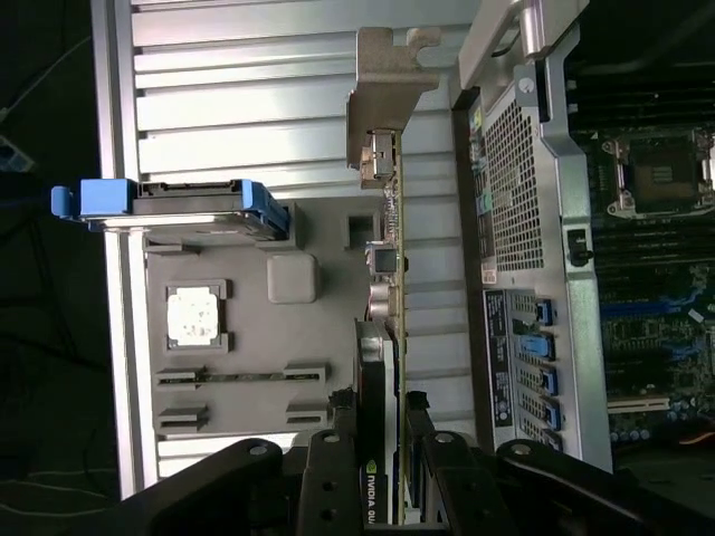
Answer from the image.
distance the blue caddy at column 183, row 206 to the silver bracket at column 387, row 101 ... 15.5cm
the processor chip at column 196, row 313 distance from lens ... 38.0cm
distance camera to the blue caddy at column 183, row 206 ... 24.9cm
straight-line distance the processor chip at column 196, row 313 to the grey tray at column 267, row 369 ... 8.0cm
